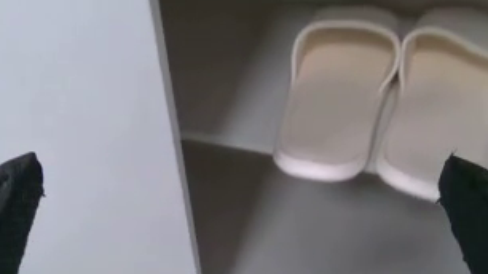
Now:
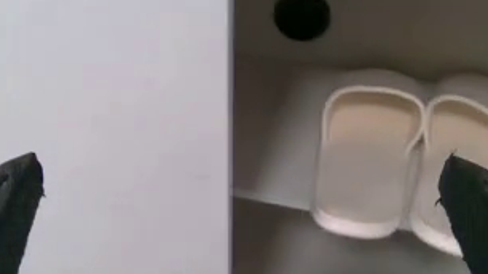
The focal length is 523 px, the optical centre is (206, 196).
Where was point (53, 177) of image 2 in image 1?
[0, 121]
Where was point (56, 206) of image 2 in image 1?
[10, 152]
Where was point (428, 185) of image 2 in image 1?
[401, 126]
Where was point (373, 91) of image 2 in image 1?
[346, 27]
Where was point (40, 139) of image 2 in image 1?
out of view
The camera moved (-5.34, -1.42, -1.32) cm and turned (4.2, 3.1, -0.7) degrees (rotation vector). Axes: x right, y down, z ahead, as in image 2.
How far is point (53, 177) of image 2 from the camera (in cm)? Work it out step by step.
Same point in image 1: (0, 121)
Lens distortion: small
Corrected for the turn = (0, 121) rotated by (-4.2, -3.1, 0.7) degrees = (-31, 156)
Parallax in x = -31 − 53 = -84 px
Pixels from centre = -31 − 206 = -237 px
Depth = (focal length × move right − pixels from centre × move ahead) / parallax = (523 × (-5.34) − (-237) × (-1.32)) / (-84) = (-2792.82 − 312.84) / (-84) = -3105.66 / (-84) = 37.0 cm
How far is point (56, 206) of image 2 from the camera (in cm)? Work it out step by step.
Same point in image 1: (10, 152)
Lens distortion: small
Corrected for the turn = (10, 152) rotated by (-4.2, -3.1, 0.7) degrees = (-22, 187)
Parallax in x = -22 − 56 = -78 px
Pixels from centre = -22 − 206 = -228 px
Depth = (focal length × move right − pixels from centre × move ahead) / parallax = (523 × (-5.34) − (-228) × (-1.32)) / (-78) = (-2792.82 − 300.96) / (-78) = -3093.78 / (-78) = 39.7 cm
